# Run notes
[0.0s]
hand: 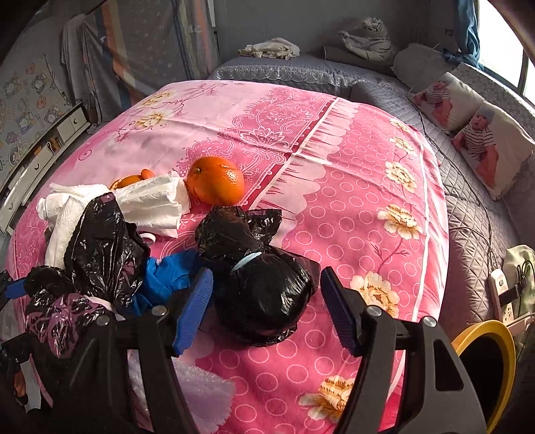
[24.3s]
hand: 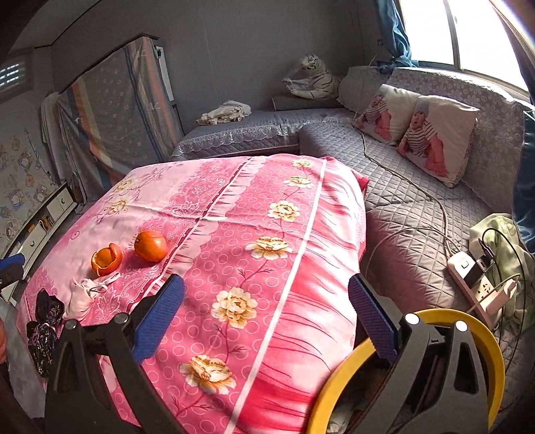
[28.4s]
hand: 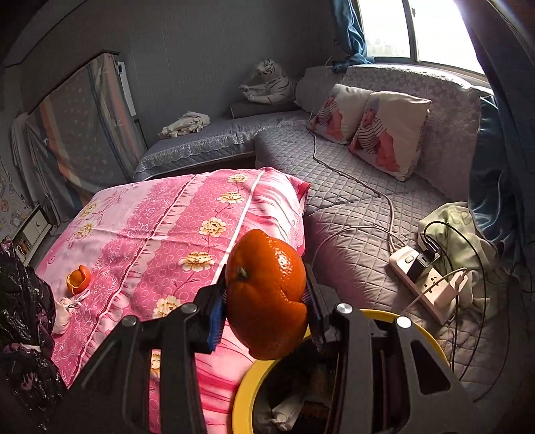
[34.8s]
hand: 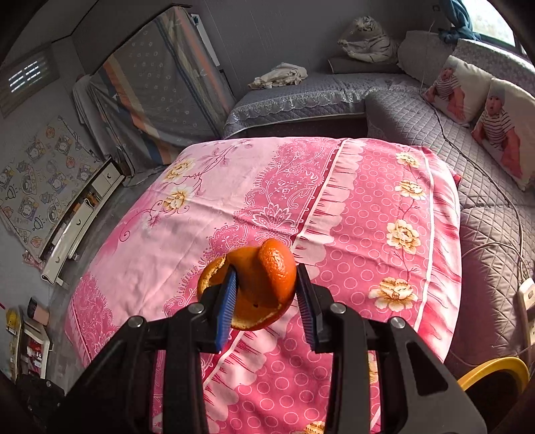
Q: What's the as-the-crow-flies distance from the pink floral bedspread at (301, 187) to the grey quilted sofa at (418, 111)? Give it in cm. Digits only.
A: 87.4
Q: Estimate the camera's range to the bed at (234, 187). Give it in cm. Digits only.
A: 40.2
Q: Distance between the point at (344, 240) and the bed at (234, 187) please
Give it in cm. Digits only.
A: 24.0
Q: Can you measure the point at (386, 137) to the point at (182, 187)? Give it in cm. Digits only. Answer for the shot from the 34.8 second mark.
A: 84.3
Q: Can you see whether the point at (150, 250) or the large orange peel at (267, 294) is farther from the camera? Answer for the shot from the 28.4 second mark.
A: point at (150, 250)
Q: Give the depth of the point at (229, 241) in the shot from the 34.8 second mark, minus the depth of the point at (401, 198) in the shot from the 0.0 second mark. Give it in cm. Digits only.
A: 11.6
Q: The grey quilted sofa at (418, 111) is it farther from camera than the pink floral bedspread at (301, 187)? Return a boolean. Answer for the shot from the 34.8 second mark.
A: True
